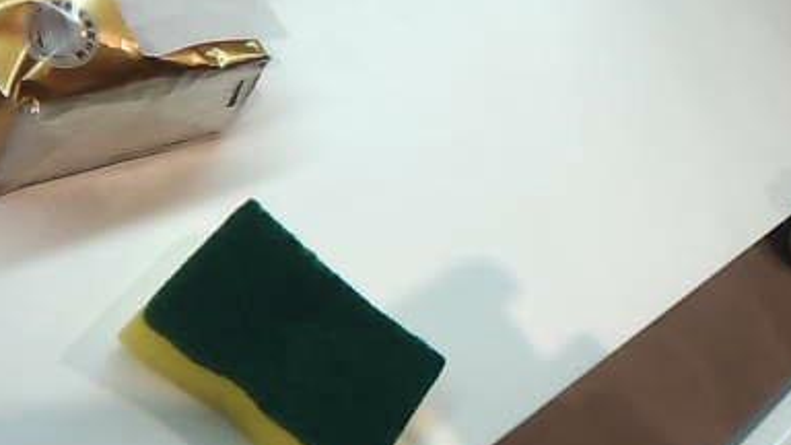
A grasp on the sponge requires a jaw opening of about 2.7 inches.
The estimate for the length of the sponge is 3.9 inches.
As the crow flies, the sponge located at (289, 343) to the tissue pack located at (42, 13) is 5.3 inches.
